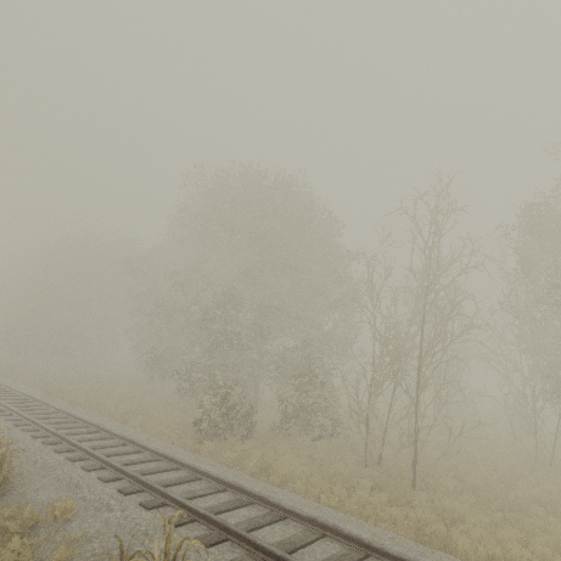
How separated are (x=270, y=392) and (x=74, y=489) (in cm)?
2777

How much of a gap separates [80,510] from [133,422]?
989cm

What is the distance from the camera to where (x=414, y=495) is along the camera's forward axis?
1131 centimetres

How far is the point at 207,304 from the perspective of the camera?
2253 cm

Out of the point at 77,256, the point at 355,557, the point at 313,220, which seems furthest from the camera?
the point at 77,256

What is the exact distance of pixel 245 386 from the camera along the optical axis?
87.1 ft

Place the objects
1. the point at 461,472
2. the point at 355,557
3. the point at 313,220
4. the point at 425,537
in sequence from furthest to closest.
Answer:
the point at 313,220 > the point at 461,472 > the point at 425,537 > the point at 355,557

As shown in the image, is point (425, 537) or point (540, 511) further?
point (540, 511)

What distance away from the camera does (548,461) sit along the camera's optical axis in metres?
16.0

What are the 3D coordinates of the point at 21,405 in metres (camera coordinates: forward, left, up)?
(18.45, 10.98, -5.25)

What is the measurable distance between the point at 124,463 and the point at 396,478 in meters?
7.75

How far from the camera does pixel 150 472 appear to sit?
10.8 metres

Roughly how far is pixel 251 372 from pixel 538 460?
16443 mm

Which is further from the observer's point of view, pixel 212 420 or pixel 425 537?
pixel 212 420

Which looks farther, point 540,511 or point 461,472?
point 461,472

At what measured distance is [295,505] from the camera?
9372 millimetres

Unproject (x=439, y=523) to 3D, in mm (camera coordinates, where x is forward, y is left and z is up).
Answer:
(8978, -3638, -5443)

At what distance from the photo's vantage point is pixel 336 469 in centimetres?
1309

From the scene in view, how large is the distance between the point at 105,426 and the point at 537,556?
1324 cm

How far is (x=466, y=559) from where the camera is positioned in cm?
853
